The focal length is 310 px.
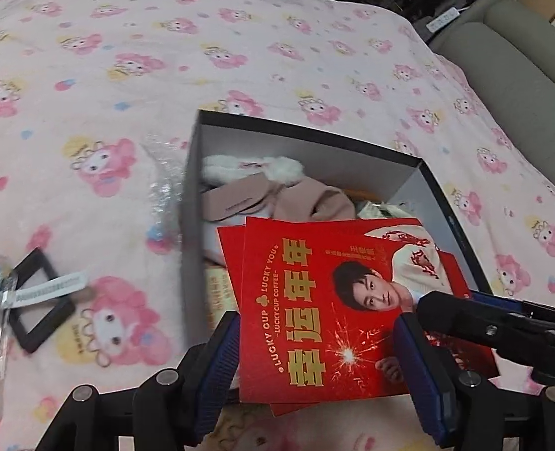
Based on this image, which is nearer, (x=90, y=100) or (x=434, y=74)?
(x=90, y=100)

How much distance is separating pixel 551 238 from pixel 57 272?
74.1 cm

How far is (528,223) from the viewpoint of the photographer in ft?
1.452

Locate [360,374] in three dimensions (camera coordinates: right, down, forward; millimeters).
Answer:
(31, 57, 105)

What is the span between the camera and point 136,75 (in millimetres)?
389

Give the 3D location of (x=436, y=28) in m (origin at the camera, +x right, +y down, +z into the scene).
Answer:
(0.670, -0.901, 1.032)

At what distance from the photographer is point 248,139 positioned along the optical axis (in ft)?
0.962

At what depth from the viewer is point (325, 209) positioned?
30.4 cm

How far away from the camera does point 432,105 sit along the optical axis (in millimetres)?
641

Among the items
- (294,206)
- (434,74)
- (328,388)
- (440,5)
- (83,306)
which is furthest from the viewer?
(440,5)

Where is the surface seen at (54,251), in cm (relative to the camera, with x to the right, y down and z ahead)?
(-21.0, 2.0, 23.1)

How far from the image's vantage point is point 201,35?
51.4cm

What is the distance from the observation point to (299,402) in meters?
0.096

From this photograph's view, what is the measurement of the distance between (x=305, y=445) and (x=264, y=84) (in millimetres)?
506

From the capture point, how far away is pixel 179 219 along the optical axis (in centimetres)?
29.0

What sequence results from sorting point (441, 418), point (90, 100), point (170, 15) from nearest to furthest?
point (441, 418) → point (90, 100) → point (170, 15)

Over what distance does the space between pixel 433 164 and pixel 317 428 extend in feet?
1.681

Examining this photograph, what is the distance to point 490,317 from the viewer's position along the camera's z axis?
98mm

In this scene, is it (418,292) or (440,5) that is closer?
(418,292)

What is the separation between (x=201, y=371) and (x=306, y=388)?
0.140ft

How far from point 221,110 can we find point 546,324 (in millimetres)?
426

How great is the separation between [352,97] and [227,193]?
16.43 inches

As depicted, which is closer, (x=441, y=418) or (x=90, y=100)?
(x=441, y=418)
